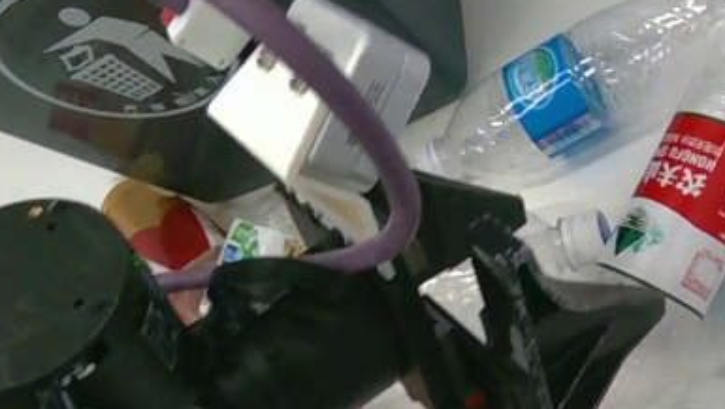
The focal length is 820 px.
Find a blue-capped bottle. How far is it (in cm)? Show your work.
Pixel: (599, 83)
Opposite edges: (560, 34), (615, 128)
Size in the image = √((615 − 560)² + (128 − 34)²) = 109 px
Physical size ≈ 6.3 cm
Depth = focal length × physical size / size in the image = 820 × 6.3 / 109 = 47.4 cm
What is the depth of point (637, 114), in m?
0.488
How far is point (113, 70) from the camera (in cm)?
46.6
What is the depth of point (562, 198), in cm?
50.9
